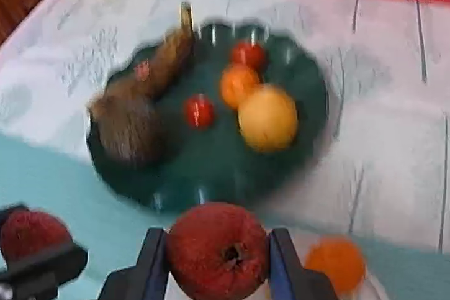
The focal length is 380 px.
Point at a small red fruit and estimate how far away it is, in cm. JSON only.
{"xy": [216, 243], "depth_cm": 10.4}
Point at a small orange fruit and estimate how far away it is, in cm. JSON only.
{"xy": [337, 257], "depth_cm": 24.6}
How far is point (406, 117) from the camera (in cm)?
33.6
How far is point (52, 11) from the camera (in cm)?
59.0
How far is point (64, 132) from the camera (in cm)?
41.4
